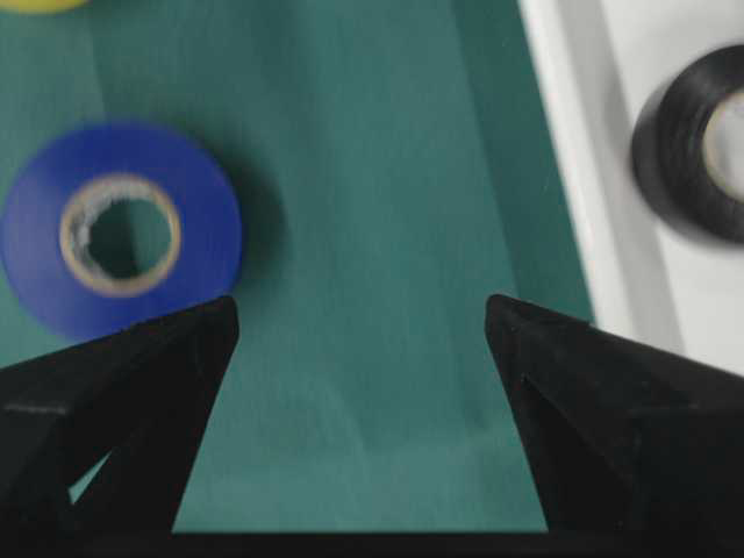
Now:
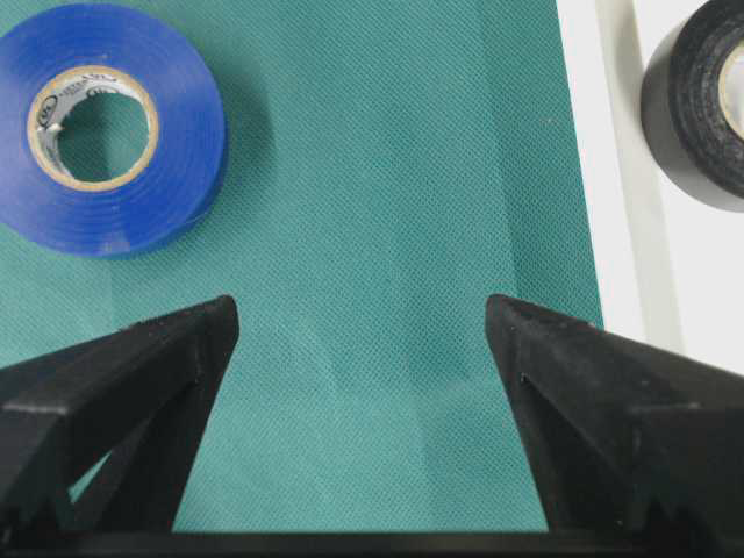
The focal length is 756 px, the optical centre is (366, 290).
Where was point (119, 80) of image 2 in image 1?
[139, 187]
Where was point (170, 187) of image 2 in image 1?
[195, 282]
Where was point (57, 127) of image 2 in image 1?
[87, 234]
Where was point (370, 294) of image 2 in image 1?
[388, 358]
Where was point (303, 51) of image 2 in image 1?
[308, 135]
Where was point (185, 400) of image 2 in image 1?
on the gripper
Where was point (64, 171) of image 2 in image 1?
[98, 274]
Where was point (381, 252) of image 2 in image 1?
[396, 318]
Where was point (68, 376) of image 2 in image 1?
on the gripper
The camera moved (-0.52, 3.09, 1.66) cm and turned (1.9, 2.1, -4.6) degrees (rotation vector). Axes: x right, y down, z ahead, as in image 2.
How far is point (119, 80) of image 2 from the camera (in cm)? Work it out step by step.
Same point in image 1: (139, 187)
Lens distortion: small
With the camera's turn undone = (139, 187) rotated by (-1.9, -2.1, 4.6) degrees = (118, 192)
Shift in y = 192 - 80 = 112 px
Pixels from centre = 192 - 290 = -98 px
Depth = (focal length · move down - pixels from centre · move ahead) / shift = (756 · 3.09 - (-98) · 1.66) / 112 = (2336.04 - (-162.68)) / 112 = 2498.72 / 112 = 22.3 cm
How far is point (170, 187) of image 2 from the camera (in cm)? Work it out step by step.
Same point in image 1: (195, 282)
Lens distortion: small
With the camera's turn undone = (195, 282) rotated by (-1.9, -2.1, 4.6) degrees = (166, 292)
Shift in y = 292 - 187 = 105 px
Pixels from centre = 292 - 290 = 2 px
Depth = (focal length · move down - pixels from centre · move ahead) / shift = (756 · 3.09 - 2 · 1.66) / 105 = (2336.04 - 3.32) / 105 = 2332.72 / 105 = 22.2 cm
